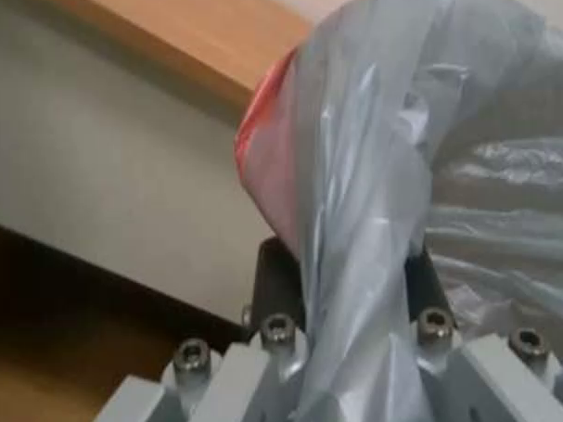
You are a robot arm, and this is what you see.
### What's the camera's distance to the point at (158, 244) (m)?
0.377 metres.

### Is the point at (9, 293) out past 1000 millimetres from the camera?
No.

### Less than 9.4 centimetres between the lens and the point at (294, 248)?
No.

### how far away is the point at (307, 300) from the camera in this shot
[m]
0.112 metres.

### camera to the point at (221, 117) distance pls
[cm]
34.1 centimetres.

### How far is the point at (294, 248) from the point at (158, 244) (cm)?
27.3 centimetres.

